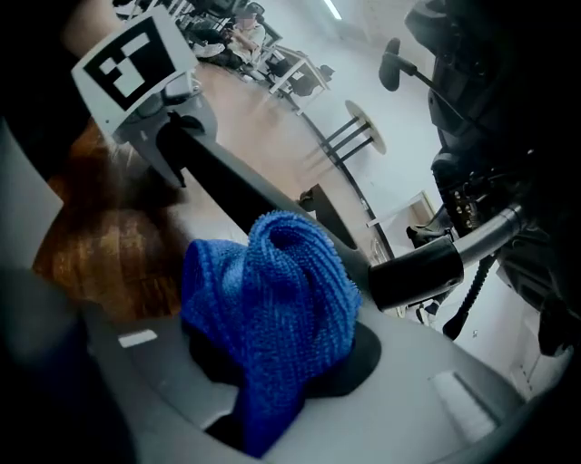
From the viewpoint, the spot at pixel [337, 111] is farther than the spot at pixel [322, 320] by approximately 1967 mm.
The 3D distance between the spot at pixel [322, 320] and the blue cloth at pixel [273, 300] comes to 24 mm.
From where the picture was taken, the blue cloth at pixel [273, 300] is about 58 mm away.
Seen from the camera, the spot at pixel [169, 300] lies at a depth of 122 mm.
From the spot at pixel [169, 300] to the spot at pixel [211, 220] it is 138 mm.
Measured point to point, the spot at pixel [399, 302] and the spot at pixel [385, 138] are 2772 mm apart.
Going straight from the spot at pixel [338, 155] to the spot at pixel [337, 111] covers 887 mm.
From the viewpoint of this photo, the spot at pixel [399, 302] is 102 mm away.
